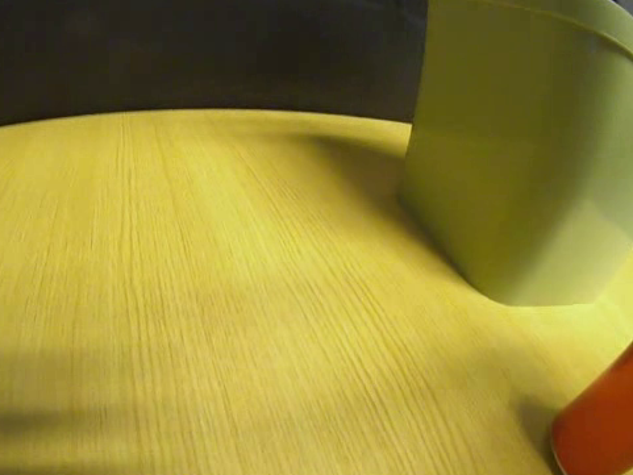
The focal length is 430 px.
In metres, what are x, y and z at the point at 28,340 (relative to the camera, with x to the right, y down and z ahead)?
(-0.150, 0.057, 0.178)

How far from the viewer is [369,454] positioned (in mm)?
177

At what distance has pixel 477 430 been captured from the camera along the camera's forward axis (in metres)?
0.20

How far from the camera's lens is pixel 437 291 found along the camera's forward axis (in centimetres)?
30.8

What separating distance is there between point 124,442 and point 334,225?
25.2 cm

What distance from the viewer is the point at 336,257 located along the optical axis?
0.31 metres

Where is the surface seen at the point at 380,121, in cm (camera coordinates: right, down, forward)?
(11.5, -21.3, 66.5)

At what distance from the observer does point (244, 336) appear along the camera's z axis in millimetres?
222

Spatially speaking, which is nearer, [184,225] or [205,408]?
[205,408]

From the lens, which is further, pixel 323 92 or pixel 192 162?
pixel 323 92

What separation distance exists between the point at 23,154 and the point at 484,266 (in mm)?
468

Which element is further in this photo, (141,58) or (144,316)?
(141,58)

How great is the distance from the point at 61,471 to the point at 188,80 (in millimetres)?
531

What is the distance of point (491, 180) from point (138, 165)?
1.036ft

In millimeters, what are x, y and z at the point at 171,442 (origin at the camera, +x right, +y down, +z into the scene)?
(-59, 101, 154)

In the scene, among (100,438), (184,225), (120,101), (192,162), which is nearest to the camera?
(100,438)

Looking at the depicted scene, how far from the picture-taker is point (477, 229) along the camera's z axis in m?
0.33

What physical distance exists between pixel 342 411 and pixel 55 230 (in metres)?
0.24

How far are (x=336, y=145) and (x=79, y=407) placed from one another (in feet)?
1.49

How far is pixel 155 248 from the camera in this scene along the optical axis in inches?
10.78

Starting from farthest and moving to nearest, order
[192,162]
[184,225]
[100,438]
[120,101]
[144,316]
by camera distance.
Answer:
[120,101] → [192,162] → [184,225] → [144,316] → [100,438]

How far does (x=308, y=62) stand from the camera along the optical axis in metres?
0.55

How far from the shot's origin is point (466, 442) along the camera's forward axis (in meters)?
0.20
